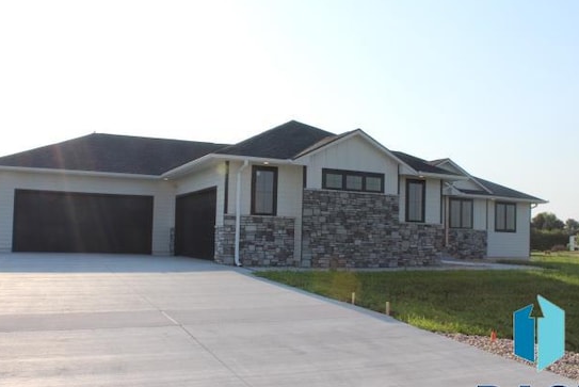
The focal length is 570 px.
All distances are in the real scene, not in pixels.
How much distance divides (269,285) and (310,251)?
552 cm

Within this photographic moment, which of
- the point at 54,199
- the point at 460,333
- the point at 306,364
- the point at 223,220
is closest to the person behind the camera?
the point at 306,364

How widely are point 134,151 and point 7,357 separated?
19.3m

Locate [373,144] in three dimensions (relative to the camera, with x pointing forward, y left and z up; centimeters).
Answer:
(1847, -271, 158)

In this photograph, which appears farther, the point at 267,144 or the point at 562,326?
the point at 267,144

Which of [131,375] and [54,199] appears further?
[54,199]

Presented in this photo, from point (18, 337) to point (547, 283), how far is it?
13.0 meters

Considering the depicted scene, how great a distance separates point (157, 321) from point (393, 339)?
321 centimetres

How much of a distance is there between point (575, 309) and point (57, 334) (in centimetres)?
906

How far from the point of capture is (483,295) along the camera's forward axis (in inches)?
485

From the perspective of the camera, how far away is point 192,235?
20938 mm

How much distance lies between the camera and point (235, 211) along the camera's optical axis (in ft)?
55.6

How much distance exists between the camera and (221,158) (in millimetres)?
16512

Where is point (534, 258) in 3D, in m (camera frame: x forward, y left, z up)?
(29.90, -12.72, -3.38)

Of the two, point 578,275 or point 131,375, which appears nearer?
point 131,375

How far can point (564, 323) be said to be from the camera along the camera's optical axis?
9.09 meters

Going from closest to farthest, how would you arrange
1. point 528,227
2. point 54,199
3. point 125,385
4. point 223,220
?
1. point 125,385
2. point 223,220
3. point 54,199
4. point 528,227

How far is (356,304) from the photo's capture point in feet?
32.7

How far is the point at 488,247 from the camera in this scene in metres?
27.0

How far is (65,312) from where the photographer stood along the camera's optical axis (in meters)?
8.20

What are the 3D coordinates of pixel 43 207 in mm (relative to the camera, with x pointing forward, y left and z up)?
(21521, 9467, -530)

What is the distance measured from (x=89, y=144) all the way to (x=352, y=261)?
12838mm

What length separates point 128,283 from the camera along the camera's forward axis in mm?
11875
